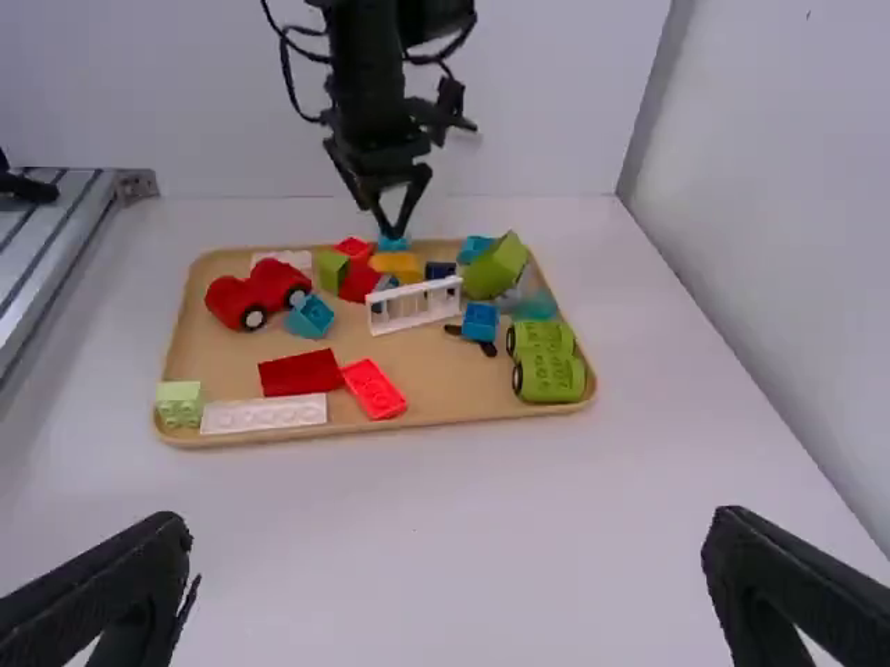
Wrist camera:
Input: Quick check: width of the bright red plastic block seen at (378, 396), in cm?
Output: 3.1
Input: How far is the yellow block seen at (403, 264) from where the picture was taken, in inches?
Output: 23.2
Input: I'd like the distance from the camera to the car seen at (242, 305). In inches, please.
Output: 19.9
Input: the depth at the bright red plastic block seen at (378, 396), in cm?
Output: 45.7
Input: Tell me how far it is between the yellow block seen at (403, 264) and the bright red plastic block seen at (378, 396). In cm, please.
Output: 18.4
